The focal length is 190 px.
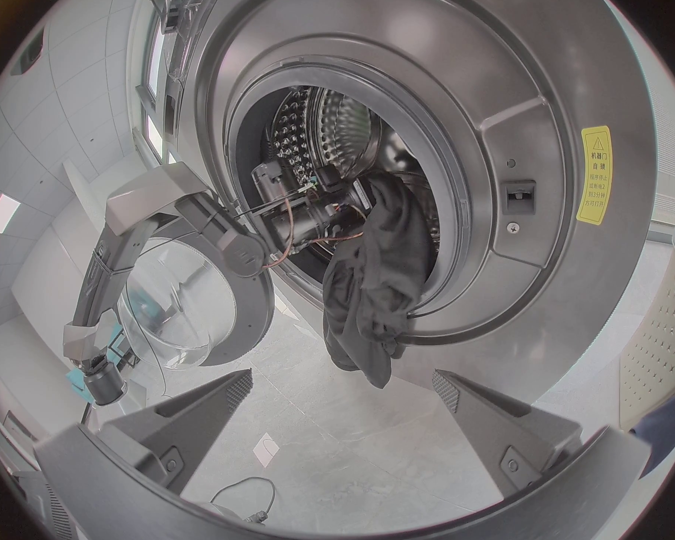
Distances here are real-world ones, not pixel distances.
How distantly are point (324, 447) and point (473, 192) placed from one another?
607 mm

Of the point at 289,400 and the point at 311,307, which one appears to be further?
the point at 289,400

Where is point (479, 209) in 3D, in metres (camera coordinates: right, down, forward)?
(0.095, -0.041, 0.109)

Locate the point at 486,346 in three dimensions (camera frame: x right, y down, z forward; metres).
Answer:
(0.173, 0.088, 0.180)

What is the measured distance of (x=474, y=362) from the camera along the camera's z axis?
214 millimetres

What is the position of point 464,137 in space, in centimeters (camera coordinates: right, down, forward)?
(7.3, -7.8, 8.6)

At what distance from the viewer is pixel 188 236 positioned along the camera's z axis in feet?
0.998

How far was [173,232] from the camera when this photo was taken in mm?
291

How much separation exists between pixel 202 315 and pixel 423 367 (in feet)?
1.433

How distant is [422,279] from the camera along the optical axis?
0.605 feet

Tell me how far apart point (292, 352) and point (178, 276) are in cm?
55.7

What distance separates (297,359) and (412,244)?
0.653 m

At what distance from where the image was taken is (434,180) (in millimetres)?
112

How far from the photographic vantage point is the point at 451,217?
122 mm

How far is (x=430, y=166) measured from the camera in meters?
0.108

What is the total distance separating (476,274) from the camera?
5.60 inches

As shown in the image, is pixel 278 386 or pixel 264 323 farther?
pixel 278 386

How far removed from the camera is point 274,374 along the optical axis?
673 mm

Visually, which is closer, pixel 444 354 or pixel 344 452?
pixel 444 354

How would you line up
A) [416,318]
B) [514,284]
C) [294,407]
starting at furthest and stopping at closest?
1. [294,407]
2. [416,318]
3. [514,284]

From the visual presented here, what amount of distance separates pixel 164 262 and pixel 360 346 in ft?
1.227

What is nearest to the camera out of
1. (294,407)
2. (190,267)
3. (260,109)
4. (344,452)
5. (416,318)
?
(260,109)

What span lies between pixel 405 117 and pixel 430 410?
536mm
